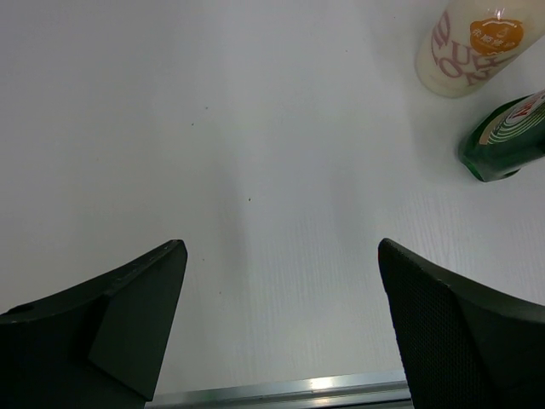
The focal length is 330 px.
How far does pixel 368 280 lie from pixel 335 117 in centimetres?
17.7

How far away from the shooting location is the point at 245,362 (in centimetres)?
34.4

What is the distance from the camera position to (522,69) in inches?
13.80

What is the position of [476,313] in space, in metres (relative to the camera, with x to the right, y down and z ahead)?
(0.043, 0.023, 0.070)

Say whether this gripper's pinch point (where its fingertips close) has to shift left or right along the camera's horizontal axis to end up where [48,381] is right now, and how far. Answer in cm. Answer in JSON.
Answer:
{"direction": "left", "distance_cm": 4.9}

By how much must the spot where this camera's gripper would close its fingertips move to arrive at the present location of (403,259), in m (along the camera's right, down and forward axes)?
(0.044, 0.000, -0.032)

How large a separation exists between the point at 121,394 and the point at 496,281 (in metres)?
0.359

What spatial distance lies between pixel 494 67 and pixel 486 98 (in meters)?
0.075

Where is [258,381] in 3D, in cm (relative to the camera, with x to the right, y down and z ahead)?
(-1.9, 18.2, 34.2)

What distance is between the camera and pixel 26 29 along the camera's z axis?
1.311 ft

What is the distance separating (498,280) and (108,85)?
1.560 feet

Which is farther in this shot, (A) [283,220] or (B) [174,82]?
(B) [174,82]

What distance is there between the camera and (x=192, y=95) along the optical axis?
0.375 m

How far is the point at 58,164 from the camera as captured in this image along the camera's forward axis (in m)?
0.380

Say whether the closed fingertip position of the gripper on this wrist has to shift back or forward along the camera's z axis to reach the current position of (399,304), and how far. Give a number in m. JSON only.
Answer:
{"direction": "back", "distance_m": 0.029}

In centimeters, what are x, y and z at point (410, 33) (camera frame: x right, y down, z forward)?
(14.7, -18.9, 36.3)

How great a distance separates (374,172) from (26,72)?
424 mm

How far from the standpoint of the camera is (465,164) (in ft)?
1.125

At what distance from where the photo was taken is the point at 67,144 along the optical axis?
1.252 ft

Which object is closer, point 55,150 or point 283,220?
point 283,220

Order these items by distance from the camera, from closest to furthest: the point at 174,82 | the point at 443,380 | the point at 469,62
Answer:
the point at 443,380 < the point at 469,62 < the point at 174,82

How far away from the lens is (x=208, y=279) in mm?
355

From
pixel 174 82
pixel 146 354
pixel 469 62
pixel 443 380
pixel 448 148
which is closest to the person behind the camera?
pixel 443 380

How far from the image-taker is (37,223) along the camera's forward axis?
0.376m

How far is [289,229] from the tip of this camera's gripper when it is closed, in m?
0.205

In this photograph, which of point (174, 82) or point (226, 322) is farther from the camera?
point (174, 82)

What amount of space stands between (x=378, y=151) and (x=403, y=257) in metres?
0.256
